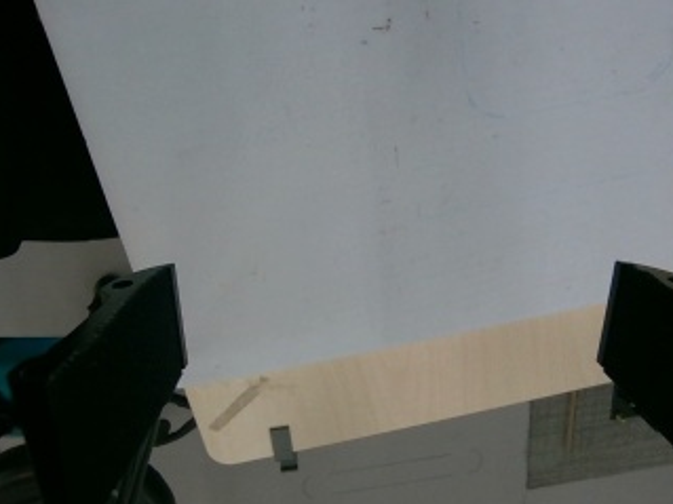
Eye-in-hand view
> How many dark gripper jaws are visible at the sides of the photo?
Two dark gripper jaws are visible.
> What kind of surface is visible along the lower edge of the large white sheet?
A light wood-coloured surface with a rounded corner is visible along the lower edge of the white sheet.
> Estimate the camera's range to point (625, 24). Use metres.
0.365
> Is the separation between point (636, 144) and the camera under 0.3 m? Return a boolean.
False
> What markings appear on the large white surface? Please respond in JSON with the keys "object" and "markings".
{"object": "large white surface", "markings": "small dark marks and faint scuffs"}
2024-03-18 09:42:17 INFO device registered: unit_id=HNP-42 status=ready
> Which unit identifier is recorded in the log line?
HNP-42
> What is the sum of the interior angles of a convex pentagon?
540 degrees
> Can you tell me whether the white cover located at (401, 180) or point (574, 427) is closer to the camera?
white cover located at (401, 180)
